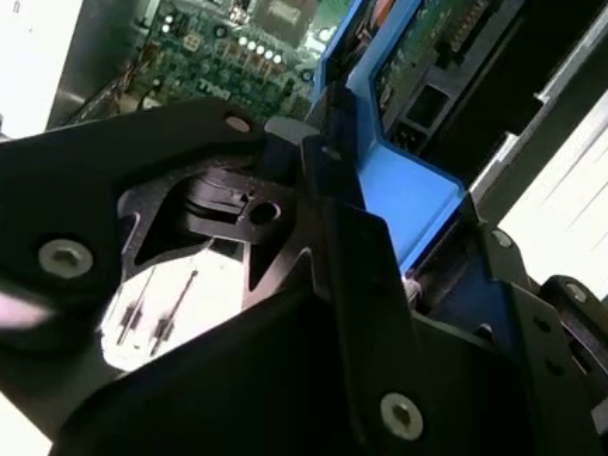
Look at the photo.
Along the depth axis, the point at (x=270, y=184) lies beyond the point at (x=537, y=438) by 37 millimeters.
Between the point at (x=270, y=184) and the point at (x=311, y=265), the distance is 25 millimeters.
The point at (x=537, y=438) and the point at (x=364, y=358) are 26 millimeters apart.
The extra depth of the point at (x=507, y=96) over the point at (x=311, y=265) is 33 millimeters.
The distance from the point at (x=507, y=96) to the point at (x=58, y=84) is 265 millimeters.
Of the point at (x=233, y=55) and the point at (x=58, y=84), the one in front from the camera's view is the point at (x=58, y=84).
